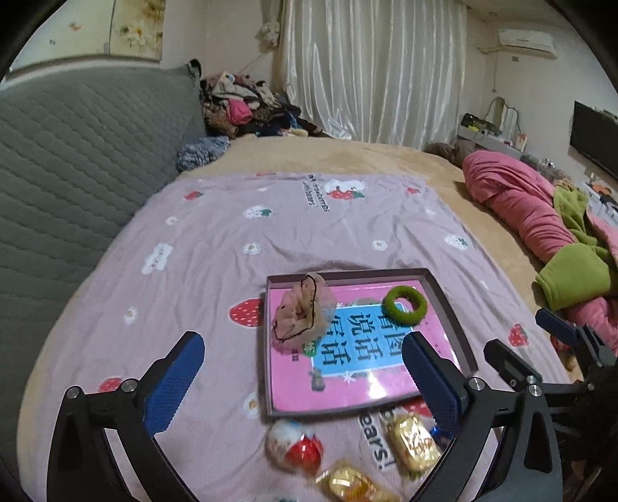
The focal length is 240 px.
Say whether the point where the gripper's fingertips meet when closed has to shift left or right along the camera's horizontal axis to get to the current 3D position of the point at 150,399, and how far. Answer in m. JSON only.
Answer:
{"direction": "left", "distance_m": 0.051}

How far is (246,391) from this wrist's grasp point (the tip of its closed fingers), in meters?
0.206

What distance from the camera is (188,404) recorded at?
0.243 m

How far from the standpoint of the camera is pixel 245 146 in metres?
1.188

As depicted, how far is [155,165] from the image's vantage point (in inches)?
29.87

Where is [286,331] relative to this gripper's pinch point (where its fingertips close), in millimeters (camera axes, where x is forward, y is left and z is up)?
(194, 26, -59)

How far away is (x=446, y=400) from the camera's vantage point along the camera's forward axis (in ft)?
0.208

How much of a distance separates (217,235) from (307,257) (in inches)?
8.40

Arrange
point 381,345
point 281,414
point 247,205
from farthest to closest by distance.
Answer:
1. point 247,205
2. point 381,345
3. point 281,414

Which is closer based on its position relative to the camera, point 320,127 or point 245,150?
point 245,150

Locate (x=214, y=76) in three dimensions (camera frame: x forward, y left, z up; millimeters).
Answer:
(1354, 726, 1499)

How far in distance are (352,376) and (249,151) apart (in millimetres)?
1150

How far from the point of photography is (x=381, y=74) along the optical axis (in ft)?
5.873

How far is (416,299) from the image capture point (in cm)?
37.9

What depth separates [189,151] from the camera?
953 millimetres

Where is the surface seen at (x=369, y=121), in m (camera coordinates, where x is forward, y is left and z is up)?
(2.127, -0.675, 1.509)

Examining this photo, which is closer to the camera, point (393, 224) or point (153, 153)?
point (393, 224)

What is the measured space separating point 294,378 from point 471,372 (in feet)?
0.865

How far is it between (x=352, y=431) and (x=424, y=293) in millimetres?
278

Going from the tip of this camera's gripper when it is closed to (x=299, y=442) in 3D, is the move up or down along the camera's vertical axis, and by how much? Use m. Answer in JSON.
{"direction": "down", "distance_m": 0.145}

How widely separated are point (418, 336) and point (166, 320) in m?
0.373

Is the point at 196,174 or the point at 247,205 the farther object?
the point at 196,174

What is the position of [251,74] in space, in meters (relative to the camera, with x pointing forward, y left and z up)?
(1.777, 0.540, 1.893)

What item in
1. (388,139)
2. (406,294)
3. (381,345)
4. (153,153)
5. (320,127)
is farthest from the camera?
(388,139)

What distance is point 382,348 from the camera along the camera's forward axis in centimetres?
32.7

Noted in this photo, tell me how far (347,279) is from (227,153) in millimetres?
1031

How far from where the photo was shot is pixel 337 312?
0.378 metres
